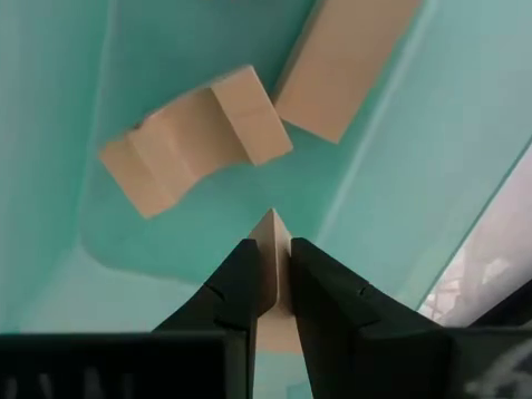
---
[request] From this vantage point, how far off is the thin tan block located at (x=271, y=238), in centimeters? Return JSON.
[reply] {"result_cm": 10}
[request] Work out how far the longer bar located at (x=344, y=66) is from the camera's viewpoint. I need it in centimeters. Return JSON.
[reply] {"result_cm": 13}
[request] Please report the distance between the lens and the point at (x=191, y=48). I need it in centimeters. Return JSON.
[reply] {"result_cm": 14}
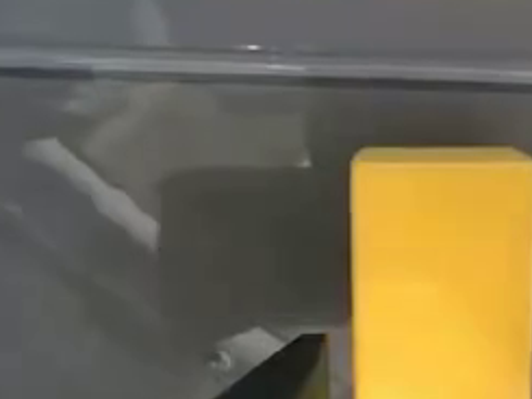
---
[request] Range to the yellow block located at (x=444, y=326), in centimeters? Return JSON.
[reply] {"result_cm": 11}
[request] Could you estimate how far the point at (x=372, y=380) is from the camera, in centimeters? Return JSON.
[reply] {"result_cm": 11}
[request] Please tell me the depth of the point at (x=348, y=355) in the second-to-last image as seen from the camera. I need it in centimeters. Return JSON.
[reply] {"result_cm": 6}
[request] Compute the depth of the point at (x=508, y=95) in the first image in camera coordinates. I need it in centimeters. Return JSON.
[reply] {"result_cm": 16}
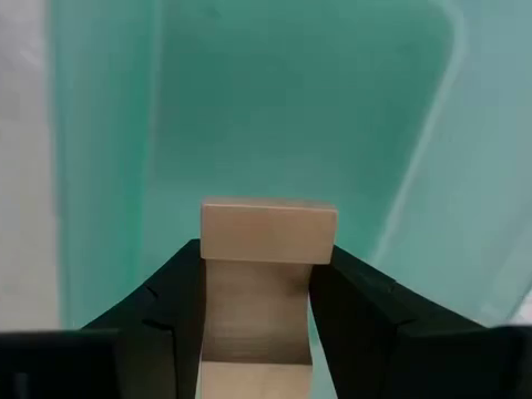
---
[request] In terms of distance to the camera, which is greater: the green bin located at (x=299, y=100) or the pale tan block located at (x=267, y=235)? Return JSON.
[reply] {"result": "green bin"}
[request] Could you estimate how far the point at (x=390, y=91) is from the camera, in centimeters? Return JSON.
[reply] {"result_cm": 15}
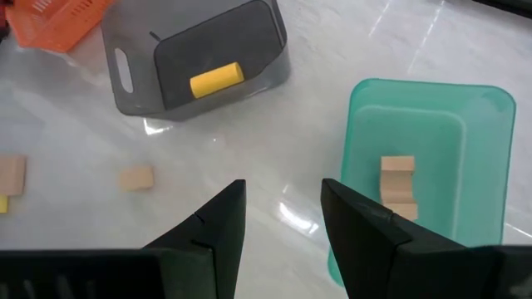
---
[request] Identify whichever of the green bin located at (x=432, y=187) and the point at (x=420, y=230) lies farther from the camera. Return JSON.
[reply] {"result": "green bin located at (x=432, y=187)"}
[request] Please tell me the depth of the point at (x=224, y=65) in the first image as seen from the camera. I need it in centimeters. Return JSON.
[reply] {"result_cm": 14}
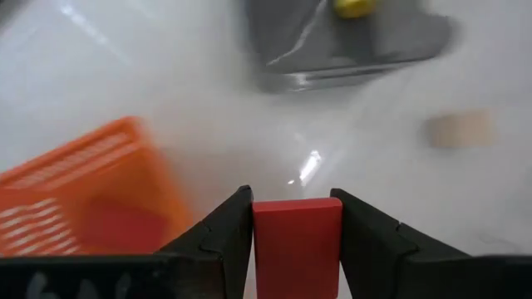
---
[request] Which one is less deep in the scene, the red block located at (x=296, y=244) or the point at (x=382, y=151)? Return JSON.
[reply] {"result": "red block located at (x=296, y=244)"}
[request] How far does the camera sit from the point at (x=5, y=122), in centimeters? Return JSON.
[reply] {"result_cm": 22}
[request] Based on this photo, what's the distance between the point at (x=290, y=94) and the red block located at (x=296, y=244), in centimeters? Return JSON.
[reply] {"result_cm": 18}
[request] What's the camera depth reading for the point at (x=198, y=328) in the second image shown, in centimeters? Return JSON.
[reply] {"result_cm": 15}
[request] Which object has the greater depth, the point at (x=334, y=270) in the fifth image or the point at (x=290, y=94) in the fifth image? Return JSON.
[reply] {"result": "point at (x=290, y=94) in the fifth image"}
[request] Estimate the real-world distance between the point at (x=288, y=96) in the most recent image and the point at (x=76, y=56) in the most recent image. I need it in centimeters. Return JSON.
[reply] {"result_cm": 18}
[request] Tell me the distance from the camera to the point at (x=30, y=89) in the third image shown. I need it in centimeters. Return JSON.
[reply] {"result_cm": 14}
